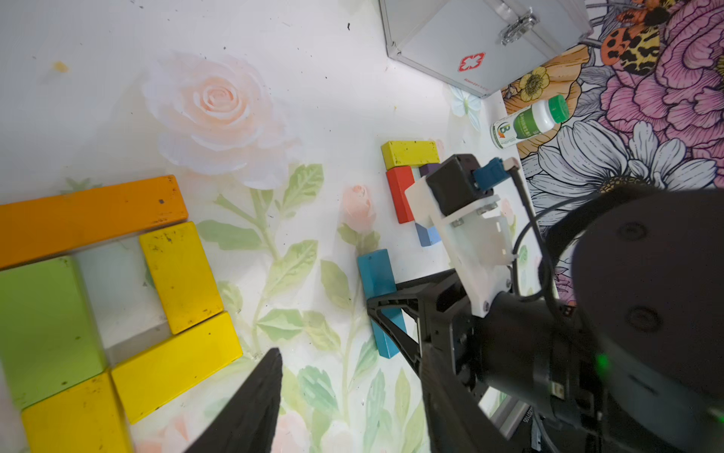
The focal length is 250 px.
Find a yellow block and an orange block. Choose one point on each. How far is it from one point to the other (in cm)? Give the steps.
Yellow block: at (157, 375), depth ≈ 14.3 cm
Orange block: at (59, 219), depth ≈ 13.4 cm
Offset in the image plane ≈ 9.4 cm
Depth offset = 14.3 - 13.4 = 0.9 cm
Straight-line distance = √(offset in the image plane² + depth offset²) = √(9.4² + 0.9²) = 9.4 cm
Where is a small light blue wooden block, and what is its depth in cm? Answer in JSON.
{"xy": [375, 268], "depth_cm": 24.3}
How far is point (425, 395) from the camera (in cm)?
9.6
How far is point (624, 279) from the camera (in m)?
0.083
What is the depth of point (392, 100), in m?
0.332
